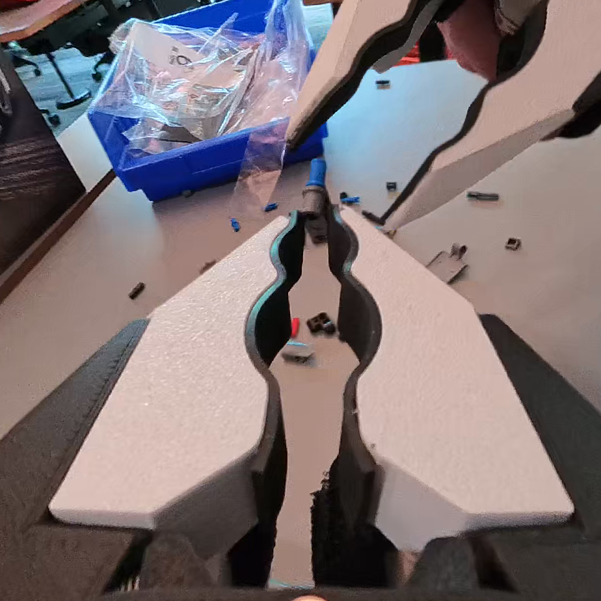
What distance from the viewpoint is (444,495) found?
66 millimetres

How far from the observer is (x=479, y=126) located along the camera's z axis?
0.15m

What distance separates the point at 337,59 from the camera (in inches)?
5.98

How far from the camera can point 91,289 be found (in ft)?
1.49

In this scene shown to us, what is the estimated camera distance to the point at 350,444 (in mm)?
73

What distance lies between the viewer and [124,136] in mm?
521

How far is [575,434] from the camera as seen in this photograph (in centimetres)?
7.3
